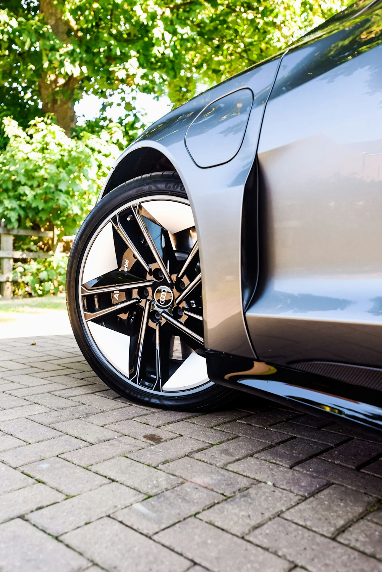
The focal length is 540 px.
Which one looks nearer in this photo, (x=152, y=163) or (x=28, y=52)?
(x=152, y=163)

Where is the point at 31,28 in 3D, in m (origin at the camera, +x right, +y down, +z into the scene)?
(-2.61, -4.22, 8.77)

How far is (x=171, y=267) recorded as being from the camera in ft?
7.58

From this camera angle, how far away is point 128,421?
2.21 m

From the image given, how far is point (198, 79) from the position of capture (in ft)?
42.3

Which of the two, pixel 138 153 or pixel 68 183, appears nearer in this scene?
pixel 138 153

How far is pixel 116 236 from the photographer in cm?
251

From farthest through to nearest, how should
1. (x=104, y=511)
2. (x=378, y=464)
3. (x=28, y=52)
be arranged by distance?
(x=28, y=52)
(x=378, y=464)
(x=104, y=511)

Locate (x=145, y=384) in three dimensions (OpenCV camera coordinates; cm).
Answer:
(-20, 44, 239)

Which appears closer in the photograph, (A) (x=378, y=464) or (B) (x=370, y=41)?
(B) (x=370, y=41)

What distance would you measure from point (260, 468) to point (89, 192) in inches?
281

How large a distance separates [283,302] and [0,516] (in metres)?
0.98

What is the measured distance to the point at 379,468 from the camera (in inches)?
69.3

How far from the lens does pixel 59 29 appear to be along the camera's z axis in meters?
9.48

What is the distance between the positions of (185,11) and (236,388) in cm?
987

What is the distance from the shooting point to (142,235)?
2420mm

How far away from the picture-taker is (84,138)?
27.4 feet

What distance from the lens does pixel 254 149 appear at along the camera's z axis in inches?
67.9

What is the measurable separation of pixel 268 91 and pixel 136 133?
8738mm

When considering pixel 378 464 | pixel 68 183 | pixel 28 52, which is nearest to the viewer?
pixel 378 464

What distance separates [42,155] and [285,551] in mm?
7732

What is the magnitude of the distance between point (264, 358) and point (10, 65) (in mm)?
10087

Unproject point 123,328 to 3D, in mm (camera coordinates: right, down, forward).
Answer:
(-317, 199, 2508)
